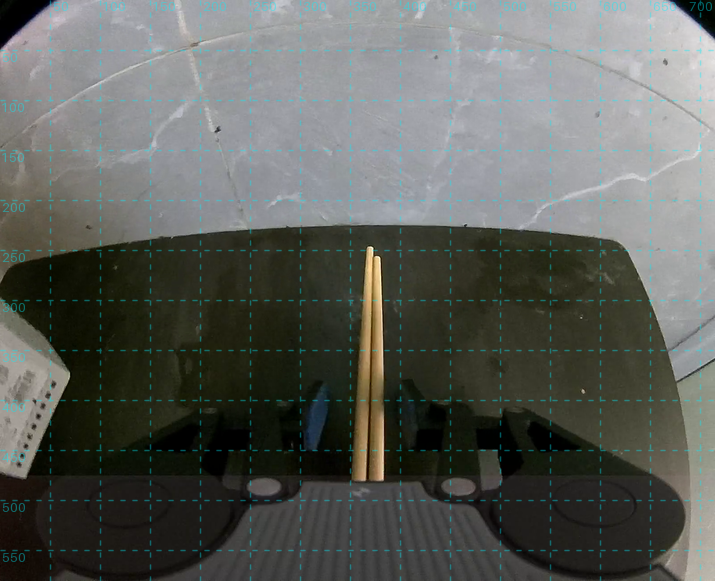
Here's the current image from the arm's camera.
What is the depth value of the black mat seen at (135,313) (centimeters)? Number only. 20.3
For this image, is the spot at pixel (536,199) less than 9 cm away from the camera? nope
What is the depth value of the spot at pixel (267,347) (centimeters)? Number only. 19.0
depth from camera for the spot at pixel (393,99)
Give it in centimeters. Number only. 15.3
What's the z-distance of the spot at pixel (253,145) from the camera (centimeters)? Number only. 17.7
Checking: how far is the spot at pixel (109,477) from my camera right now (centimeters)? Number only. 4.5
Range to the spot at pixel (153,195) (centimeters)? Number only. 20.0
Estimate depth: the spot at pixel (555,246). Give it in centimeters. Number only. 23.0
